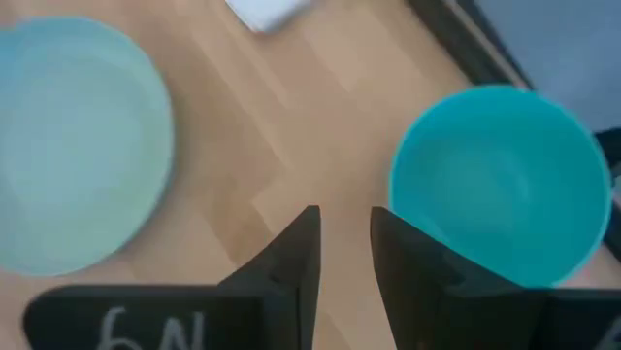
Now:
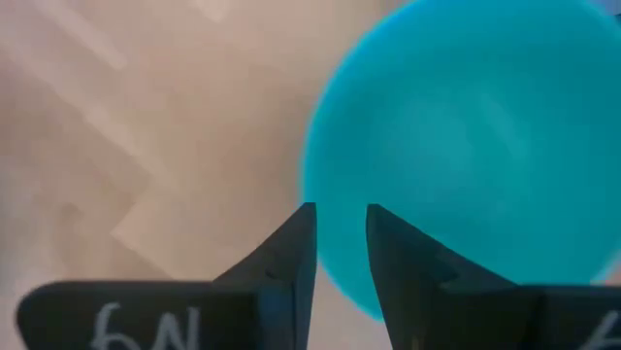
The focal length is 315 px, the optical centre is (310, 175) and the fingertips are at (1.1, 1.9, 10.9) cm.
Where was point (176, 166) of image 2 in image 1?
[301, 166]
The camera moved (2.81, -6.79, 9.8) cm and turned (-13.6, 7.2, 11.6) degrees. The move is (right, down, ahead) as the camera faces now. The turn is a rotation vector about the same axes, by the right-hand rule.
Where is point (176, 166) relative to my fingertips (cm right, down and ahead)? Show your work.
In image 1: (301, 166)
Lens distortion: small
With the camera's turn undone = (301, 166) rotated by (13.6, -7.2, -11.6) degrees = (251, 95)
Shift in x = 251 − 176 = 75 px
Pixels from centre = 251 − 310 = -59 px
Depth = (focal length × move right − pixels from centre × move ahead) / shift = (315 × 2.81 − (-59) × 9.8) / 75 = (885.15 − (-578.2)) / 75 = 1463.35 / 75 = 19.5 cm
Right of the camera = (x − centre x) × depth / focal length = (176 − 310) × 19.5 / 315 = -8.3 cm
Down from the camera = (y − centre y) × depth / focal length = (166 − 175) × 19.5 / 315 = -0.6 cm
From the fingertips = (right, down, depth) − fingertips = (-8.3, -0.6, 19.5) − (1.1, 1.9, 10.9) = (-9.4, -2.5, 8.6) cm
Is that point where the fingertips would close? no
